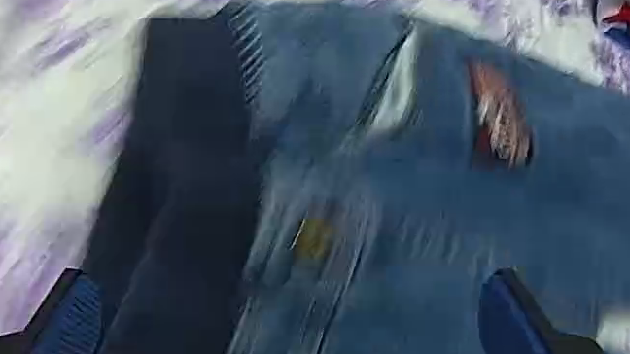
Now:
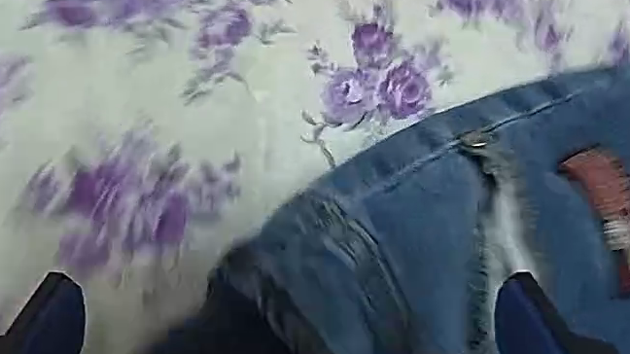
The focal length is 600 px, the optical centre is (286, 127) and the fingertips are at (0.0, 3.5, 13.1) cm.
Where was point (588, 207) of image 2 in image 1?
[469, 86]
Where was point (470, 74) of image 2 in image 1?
[434, 19]
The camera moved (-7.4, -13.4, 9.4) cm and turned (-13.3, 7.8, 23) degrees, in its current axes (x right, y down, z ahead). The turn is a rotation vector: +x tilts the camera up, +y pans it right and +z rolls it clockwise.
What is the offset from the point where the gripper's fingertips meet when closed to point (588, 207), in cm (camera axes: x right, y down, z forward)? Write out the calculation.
In image 1: (469, 86)
Lens distortion: noticeable, but triangulation still works here
Without the rotation = (469, 86) rotated by (13.3, -7.8, -23) degrees = (333, -107)
Disparity in y = -107 - 207 = -314 px
Pixels from centre = -107 - 127 = -234 px
Depth = (focal length * move down - pixels from centre * move ahead) / disparity = (600 * (-13.4) - (-234) * 9.4) / (-314) = (-8040 - (-2199.6)) / (-314) = -5840.4 / (-314) = 18.6 cm
Right of the camera ~ 10.4 cm
Down from the camera ~ 2.8 cm
From the fingertips = (right, down, depth) - fingertips = (10.4, 2.8, 18.6) - (0.0, 3.5, 13.1) = (10.4, -0.7, 5.5) cm
Between the fingers? no
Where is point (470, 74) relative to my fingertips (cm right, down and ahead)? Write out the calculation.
In image 1: (434, 19)
Lens distortion: small
Without the rotation = (434, 19) rotated by (13.3, -7.8, -23) degrees = (274, -164)
Disparity in y = -164 - 74 = -238 px
Pixels from centre = -164 - 127 = -291 px
Depth = (focal length * move down - pixels from centre * move ahead) / disparity = (600 * (-13.4) - (-291) * 9.4) / (-238) = (-8040 - (-2735.4)) / (-238) = -5304.6 / (-238) = 22.3 cm
Right of the camera ~ 7.1 cm
Down from the camera ~ -2.0 cm
From the fingertips = (right, down, depth) - fingertips = (7.1, -2.0, 22.3) - (0.0, 3.5, 13.1) = (7.1, -5.5, 9.2) cm
Between the fingers? no
